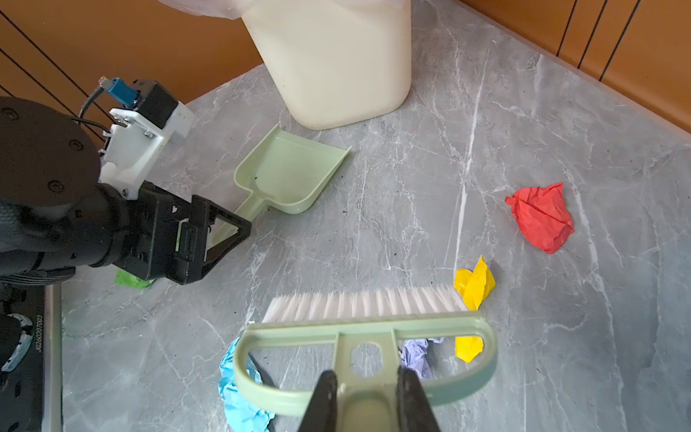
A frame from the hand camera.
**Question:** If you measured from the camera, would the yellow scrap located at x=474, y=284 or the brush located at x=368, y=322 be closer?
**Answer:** The brush.

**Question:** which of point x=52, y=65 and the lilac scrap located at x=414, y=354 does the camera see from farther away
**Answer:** Probably point x=52, y=65.

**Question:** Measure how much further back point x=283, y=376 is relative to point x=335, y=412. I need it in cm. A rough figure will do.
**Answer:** Just about 25cm.

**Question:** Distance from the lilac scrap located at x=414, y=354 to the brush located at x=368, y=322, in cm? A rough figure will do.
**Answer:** Best guess: 20cm.

